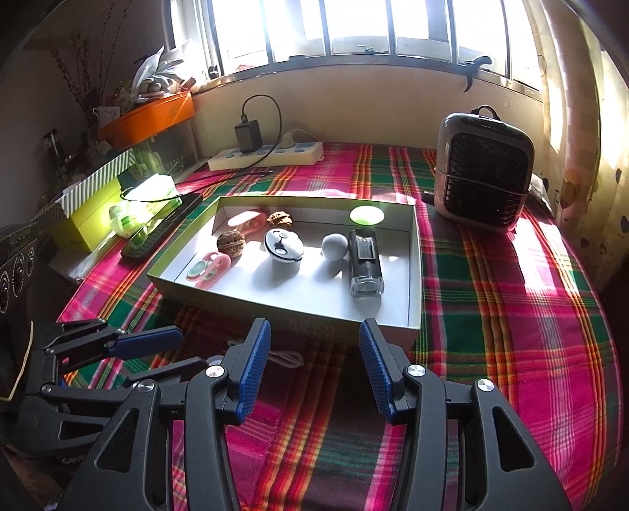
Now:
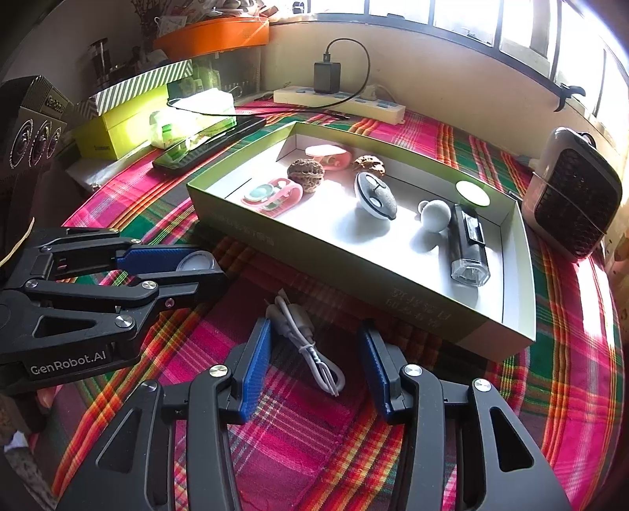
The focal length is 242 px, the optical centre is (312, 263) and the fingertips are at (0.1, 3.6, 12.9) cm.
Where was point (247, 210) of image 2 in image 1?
[189, 288]
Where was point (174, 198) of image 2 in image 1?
[143, 282]
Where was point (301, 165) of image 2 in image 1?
[224, 238]
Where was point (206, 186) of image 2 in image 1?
[160, 273]
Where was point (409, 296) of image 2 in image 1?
[302, 321]
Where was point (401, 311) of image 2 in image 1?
[304, 332]
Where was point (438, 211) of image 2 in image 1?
[334, 243]
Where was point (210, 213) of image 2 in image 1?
[169, 292]
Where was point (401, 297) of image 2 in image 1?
[297, 323]
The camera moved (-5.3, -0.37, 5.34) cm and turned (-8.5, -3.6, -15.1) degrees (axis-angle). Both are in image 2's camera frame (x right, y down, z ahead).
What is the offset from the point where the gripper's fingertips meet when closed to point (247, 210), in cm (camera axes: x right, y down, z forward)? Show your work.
Match in image 1: (189, 288)
Lens distortion: too large to triangulate
Depth by eye ≈ 13.3 cm
Right of the camera ≈ -3.8 cm
Down from the camera ≈ -3.0 cm
Offset = (right, down, depth) - fingertips = (-3.8, -3.0, 13.3) - (0.1, 3.6, 12.9) = (-3.9, -6.6, 0.4) cm
Between the fingers? no
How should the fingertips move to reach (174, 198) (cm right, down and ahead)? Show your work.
Match in image 1: (143, 282)
Lens distortion: too large to triangulate
Depth by eye ≈ 20.3 cm
Right of the camera ≈ -13.5 cm
Down from the camera ≈ -6.4 cm
Offset = (right, down, depth) - fingertips = (-13.5, -6.4, 20.3) - (0.1, 3.6, 12.9) = (-13.6, -10.0, 7.4) cm
Between the fingers? no
